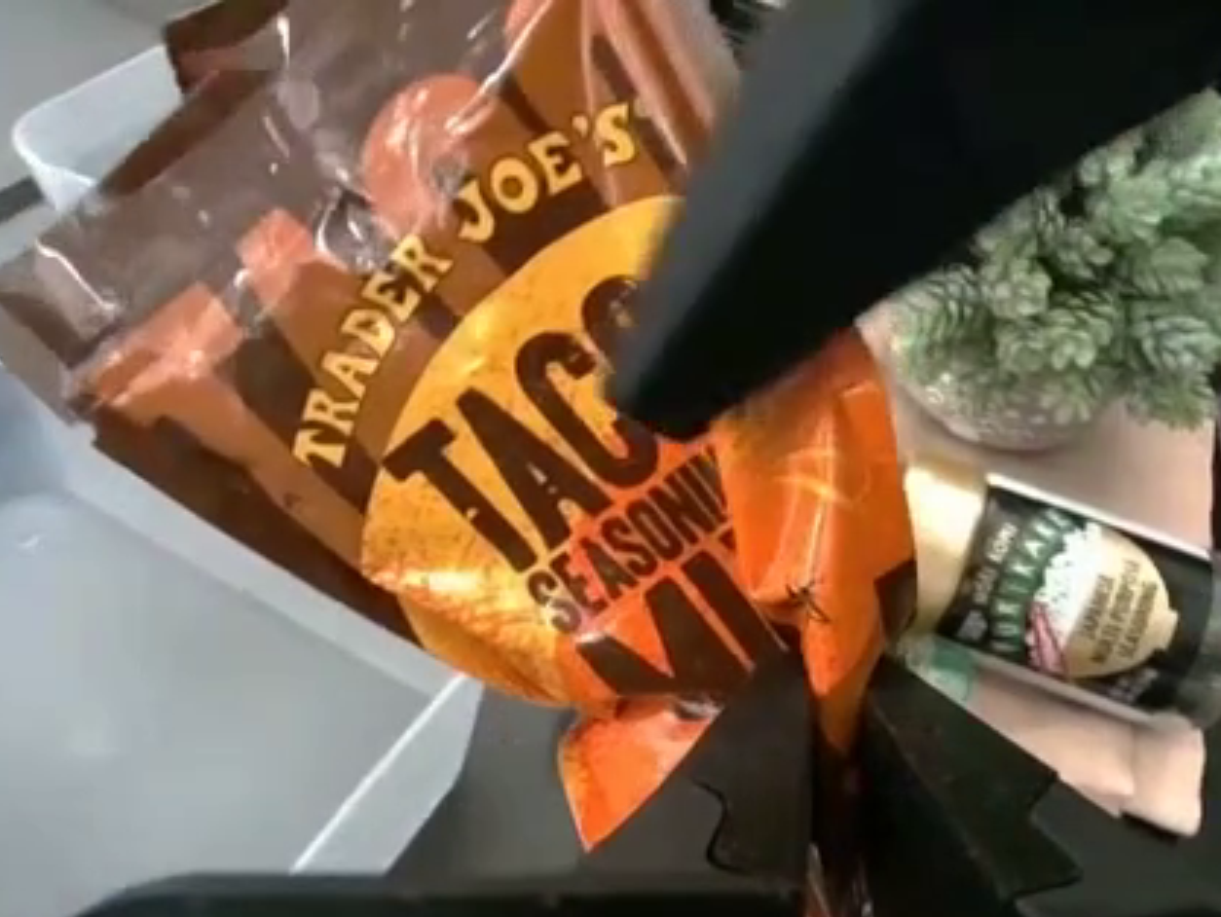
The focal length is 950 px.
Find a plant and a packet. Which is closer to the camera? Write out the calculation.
Plant: pixel (1091, 311), depth ≈ 29.7 cm
Packet: pixel (322, 308), depth ≈ 9.7 cm
Comparison: 9.7 < 29.7
Answer: packet
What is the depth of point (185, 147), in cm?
9.6
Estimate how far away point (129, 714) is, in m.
0.254
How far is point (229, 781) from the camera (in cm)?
24.7
